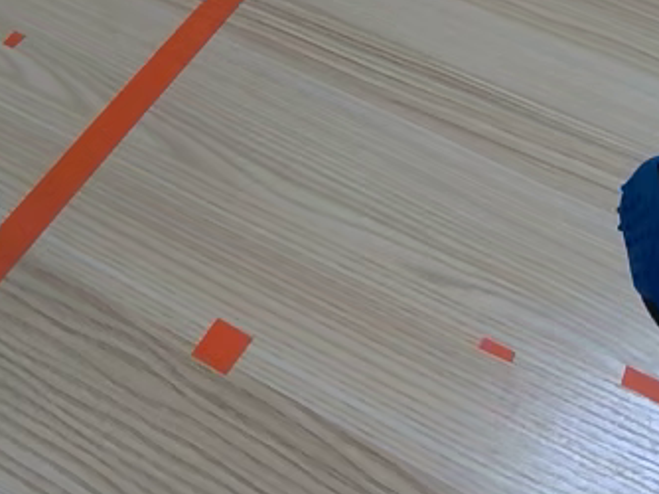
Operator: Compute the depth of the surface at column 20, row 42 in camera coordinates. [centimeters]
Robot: Roughly 42 centimeters
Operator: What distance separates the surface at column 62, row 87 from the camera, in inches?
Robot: Roughly 16 inches
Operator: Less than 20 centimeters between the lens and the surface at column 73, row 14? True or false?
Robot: False
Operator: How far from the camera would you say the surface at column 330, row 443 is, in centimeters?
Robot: Roughly 33 centimeters
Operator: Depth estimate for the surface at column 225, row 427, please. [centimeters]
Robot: Roughly 33 centimeters
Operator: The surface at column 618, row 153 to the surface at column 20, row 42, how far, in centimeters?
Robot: Roughly 33 centimeters
